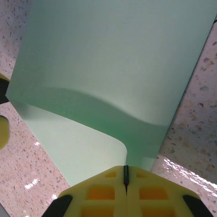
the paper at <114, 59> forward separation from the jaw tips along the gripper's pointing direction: 0.034 m.
